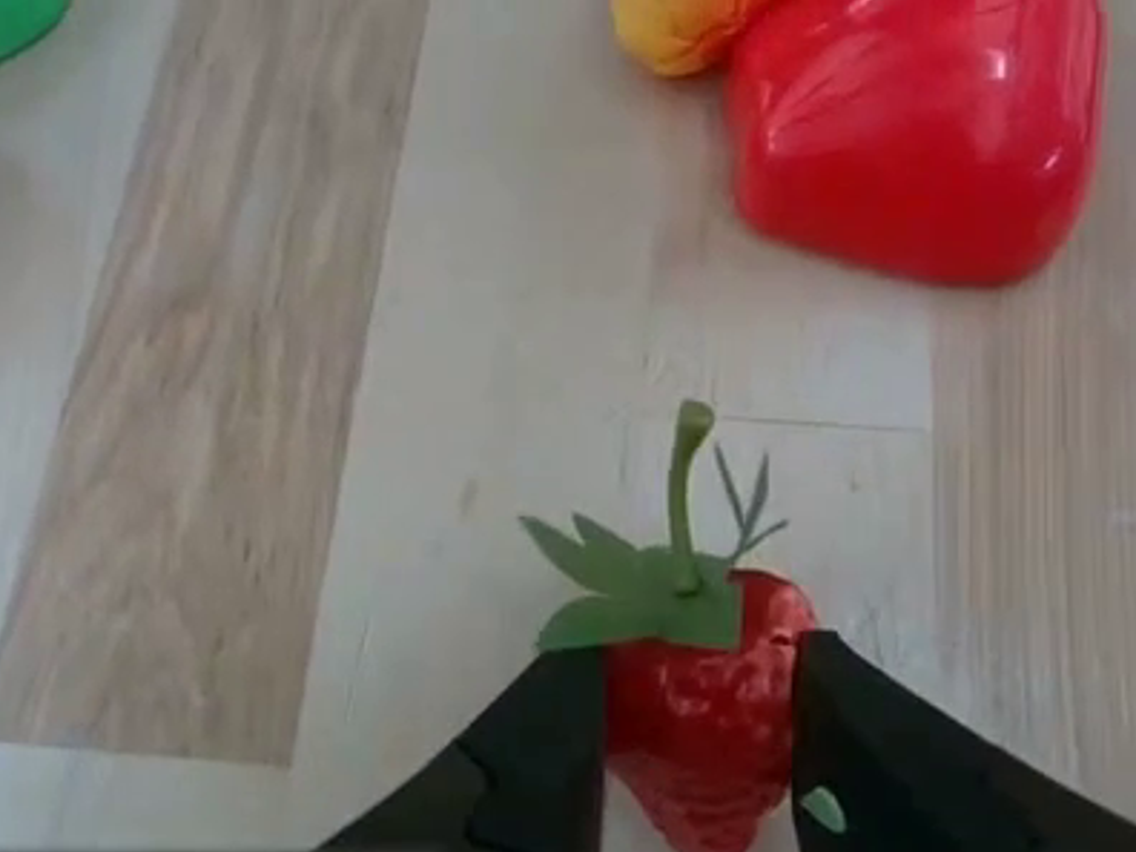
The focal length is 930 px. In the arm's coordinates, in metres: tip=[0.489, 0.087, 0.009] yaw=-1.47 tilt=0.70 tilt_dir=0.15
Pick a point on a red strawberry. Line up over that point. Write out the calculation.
Red strawberry: at (701, 718)
Going straight down, the gripper lands at: (699, 664)
Gap right in the picture ≈ 0.000 m
Gap up in the picture ≈ -0.007 m
Picture right, in the arm's axes = (cos(yaw), sin(yaw)) = (cos(-1.47), sin(-1.47)) = (0.101, -0.995)
Picture up, in the arm's axes = (-sin(yaw), cos(yaw)) = (0.995, 0.101)
Move = gap right × picture right + gap up × picture up = 0.000 × (0.101, -0.995) + (-0.007) × (0.995, 0.101) = (-0.007, -0.001) m
New position = tip + move = (0.489, 0.087) + (-0.007, -0.001) = (0.482, 0.086) m
Length of the move = √((-0.007)² + (-0.001)²) = 0.007 m
Lined up to begin with (within 0.02 m)? 0.007 < 0.02, so yes
